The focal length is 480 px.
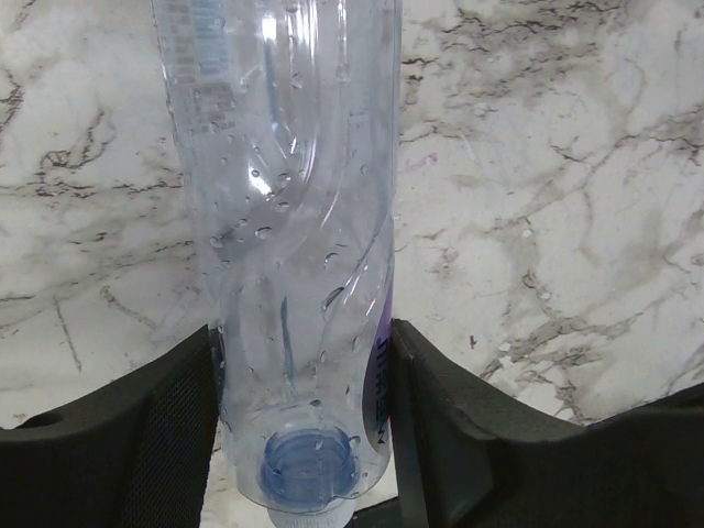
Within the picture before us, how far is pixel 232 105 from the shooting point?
95 mm

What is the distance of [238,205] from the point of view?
0.101 meters

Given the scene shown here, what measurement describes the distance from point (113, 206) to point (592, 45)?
0.232 m

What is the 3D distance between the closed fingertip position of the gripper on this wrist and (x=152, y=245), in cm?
7.2

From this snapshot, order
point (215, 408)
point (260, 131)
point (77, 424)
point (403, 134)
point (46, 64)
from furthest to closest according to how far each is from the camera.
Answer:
1. point (403, 134)
2. point (46, 64)
3. point (215, 408)
4. point (260, 131)
5. point (77, 424)

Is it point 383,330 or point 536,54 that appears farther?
point 536,54

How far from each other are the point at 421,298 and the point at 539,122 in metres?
0.104

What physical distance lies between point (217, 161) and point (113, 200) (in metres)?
0.089

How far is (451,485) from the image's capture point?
77 millimetres

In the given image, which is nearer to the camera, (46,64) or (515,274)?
(46,64)

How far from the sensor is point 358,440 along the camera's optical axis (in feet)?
0.416

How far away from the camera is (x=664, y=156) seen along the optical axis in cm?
28.9

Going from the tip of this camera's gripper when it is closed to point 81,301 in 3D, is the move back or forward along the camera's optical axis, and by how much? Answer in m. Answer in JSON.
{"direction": "forward", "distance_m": 0.022}

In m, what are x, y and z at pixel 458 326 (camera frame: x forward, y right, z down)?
(0.258, 0.056, 0.033)

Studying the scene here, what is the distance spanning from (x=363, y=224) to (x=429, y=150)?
0.118 meters

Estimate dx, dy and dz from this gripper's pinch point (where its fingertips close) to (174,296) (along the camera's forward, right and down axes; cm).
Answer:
(3.7, -5.6, -0.8)

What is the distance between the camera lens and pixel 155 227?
6.86 inches

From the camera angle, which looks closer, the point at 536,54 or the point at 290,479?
the point at 290,479

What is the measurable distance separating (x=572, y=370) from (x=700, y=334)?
0.134m

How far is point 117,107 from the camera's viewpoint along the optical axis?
0.157 meters

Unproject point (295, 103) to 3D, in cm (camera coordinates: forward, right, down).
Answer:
(9.8, -1.2, -3.3)

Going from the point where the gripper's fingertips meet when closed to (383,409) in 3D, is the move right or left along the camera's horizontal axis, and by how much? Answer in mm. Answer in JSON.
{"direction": "right", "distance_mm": 23}

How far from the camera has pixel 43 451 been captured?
0.046 m

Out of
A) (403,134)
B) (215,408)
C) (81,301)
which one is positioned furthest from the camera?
(403,134)

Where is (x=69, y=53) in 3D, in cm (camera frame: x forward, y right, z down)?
(14.7, -9.0, -6.7)

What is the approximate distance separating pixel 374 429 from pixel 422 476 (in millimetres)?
33

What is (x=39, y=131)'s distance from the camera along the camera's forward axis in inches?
5.88
